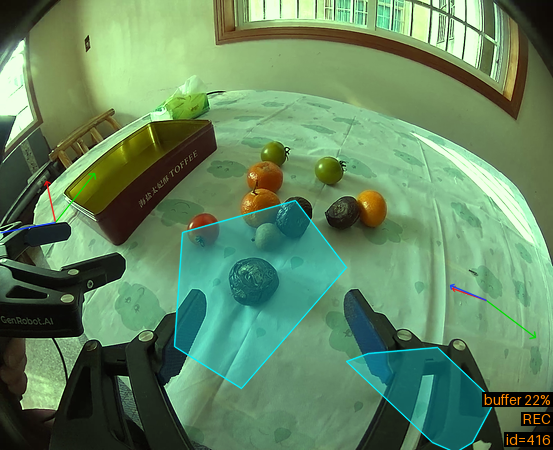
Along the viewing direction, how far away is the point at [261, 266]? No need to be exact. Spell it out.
Seventeen centimetres.
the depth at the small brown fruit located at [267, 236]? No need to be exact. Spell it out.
Nineteen centimetres.
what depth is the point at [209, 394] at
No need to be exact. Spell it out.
Twelve centimetres.
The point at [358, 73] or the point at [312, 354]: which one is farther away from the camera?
The point at [358, 73].
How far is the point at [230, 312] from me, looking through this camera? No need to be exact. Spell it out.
Sixteen centimetres.
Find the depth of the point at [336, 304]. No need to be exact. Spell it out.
Seventeen centimetres.
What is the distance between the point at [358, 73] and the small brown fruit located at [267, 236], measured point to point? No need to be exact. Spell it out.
Ninety-two centimetres.
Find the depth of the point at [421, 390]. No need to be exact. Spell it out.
Eleven centimetres.
